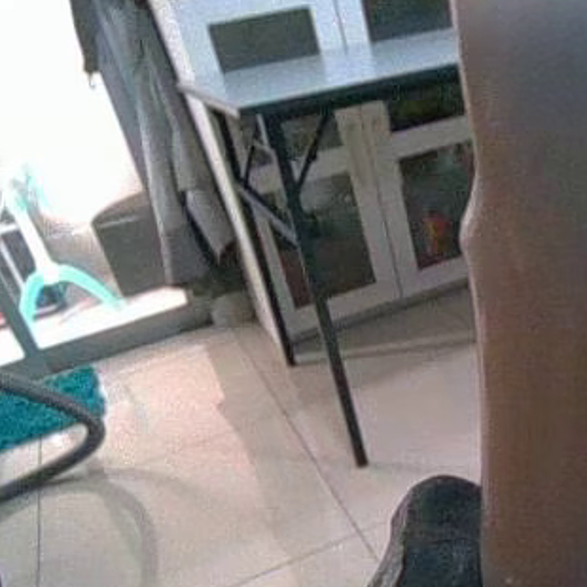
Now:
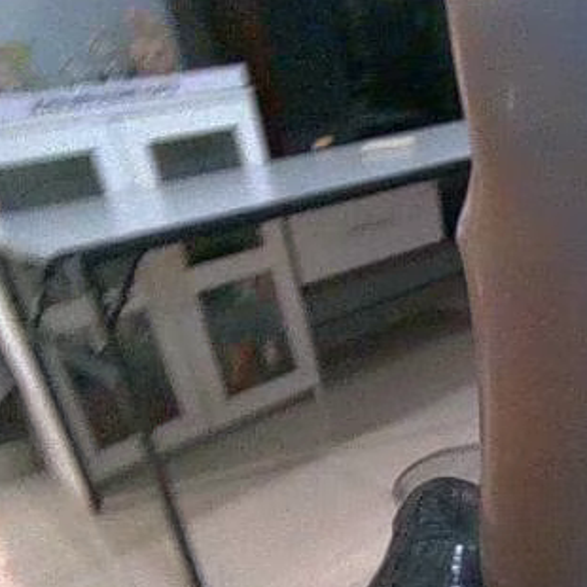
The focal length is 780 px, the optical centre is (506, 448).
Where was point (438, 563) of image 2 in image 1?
on the gripper
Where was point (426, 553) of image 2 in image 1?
on the gripper
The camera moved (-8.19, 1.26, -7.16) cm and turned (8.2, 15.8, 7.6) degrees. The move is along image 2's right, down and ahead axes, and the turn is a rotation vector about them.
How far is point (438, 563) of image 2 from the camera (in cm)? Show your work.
Match in image 1: it moves with the camera, so can't triangulate
Depth ≈ 7.0 cm
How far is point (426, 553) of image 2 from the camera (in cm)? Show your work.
Match in image 1: it moves with the camera, so can't triangulate
Depth ≈ 7.2 cm
